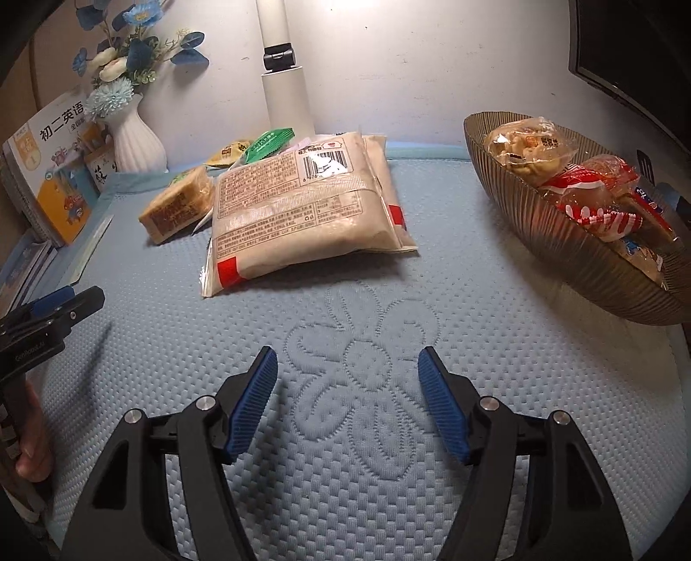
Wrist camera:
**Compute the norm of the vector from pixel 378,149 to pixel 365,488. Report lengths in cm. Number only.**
24.0

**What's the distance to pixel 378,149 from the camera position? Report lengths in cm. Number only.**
21.1

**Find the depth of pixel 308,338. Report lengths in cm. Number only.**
14.6

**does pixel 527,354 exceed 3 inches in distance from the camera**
Yes

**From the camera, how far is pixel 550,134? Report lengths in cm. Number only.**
11.3

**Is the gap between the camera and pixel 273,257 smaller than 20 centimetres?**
Yes

